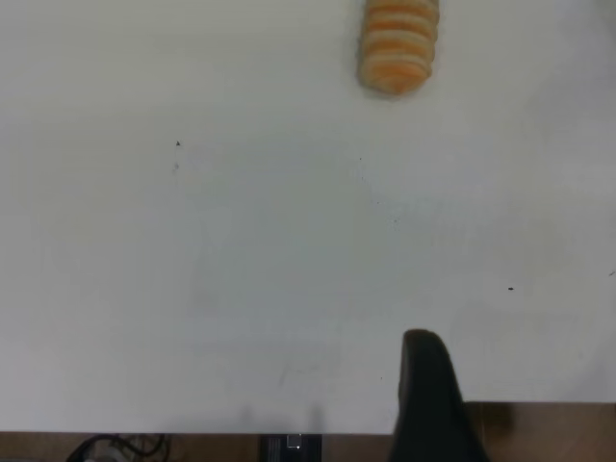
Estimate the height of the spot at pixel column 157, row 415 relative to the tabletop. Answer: 0.0 in
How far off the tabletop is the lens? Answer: 18.4 in
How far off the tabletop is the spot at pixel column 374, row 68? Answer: 1.2 in
